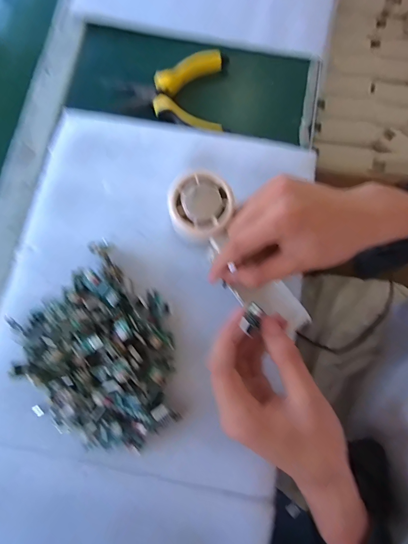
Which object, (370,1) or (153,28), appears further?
(370,1)

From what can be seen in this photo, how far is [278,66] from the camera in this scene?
1.298 feet

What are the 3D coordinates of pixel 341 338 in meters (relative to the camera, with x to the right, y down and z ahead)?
(0.187, 0.090, 0.432)

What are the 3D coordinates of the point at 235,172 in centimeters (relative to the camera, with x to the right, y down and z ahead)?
(3.3, -10.4, 33.0)

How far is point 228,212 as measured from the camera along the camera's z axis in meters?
0.27

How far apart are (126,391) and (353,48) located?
67.0 cm

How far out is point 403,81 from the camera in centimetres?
55.9

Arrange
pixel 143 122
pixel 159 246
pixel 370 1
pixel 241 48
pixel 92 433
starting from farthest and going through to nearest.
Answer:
pixel 370 1 > pixel 241 48 > pixel 143 122 > pixel 159 246 > pixel 92 433

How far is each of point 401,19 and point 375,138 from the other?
0.818 ft

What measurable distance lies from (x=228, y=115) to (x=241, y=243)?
0.805 feet

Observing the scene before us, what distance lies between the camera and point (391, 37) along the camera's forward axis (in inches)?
22.32

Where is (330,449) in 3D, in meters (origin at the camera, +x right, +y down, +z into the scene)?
(0.089, 0.124, 0.222)

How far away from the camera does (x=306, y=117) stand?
0.37 meters

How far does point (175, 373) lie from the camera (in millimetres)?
280

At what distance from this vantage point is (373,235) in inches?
10.14

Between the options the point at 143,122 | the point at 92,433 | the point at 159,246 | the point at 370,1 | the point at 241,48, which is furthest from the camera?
the point at 370,1

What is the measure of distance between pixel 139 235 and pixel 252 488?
0.805 ft

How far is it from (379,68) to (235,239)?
1.792 feet

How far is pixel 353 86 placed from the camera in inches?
21.14

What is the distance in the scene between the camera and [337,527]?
0.23 metres

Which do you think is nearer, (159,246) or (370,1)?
(159,246)

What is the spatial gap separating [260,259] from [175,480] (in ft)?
0.65

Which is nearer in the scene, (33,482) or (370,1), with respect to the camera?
(33,482)
